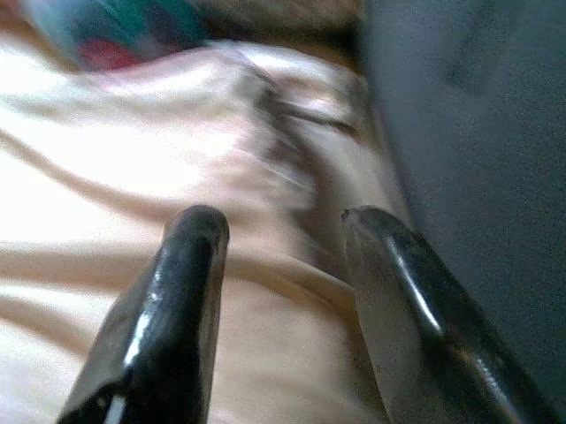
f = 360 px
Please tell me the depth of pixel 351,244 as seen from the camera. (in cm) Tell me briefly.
9.9 cm from the camera.
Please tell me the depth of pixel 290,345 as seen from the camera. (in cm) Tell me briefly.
20.5 cm from the camera.
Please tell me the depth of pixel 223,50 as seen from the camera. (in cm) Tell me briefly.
43.6 cm from the camera.
